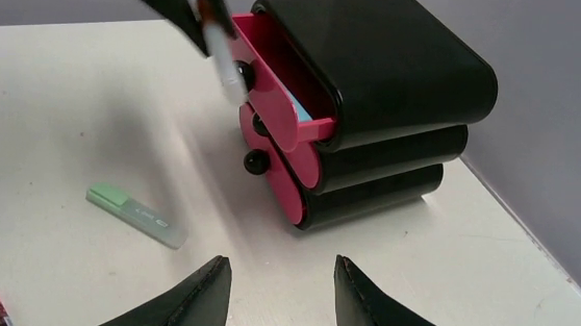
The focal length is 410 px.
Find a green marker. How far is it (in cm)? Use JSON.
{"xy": [105, 195], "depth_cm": 42.6}
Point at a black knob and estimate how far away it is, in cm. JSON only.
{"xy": [255, 163], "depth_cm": 46.5}
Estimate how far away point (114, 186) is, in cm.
43.7
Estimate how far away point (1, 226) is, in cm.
39.7
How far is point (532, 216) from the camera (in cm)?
56.6
